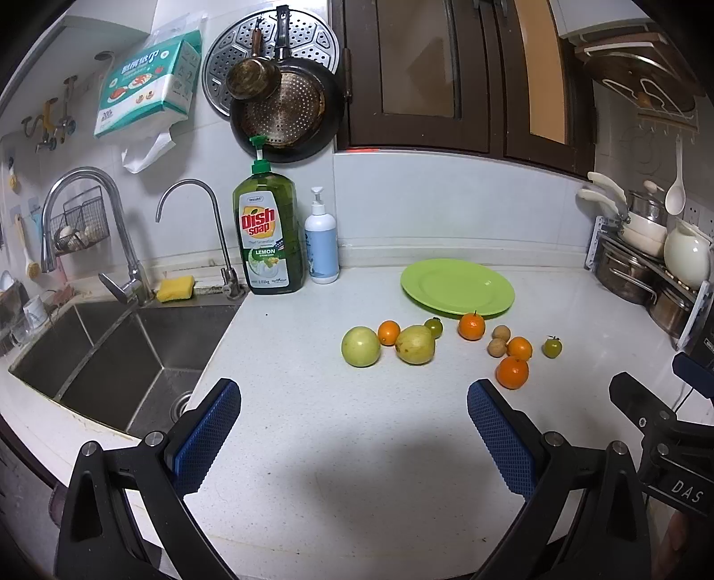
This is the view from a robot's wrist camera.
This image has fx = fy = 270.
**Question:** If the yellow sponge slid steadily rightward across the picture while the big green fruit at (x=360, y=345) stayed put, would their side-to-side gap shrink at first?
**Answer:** Yes.

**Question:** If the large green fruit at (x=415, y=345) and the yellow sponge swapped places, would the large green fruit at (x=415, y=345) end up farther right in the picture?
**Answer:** No.

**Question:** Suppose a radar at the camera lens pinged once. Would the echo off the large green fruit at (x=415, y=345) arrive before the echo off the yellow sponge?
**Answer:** Yes.

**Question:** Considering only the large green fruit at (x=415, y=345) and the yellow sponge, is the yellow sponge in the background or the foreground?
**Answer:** The background.

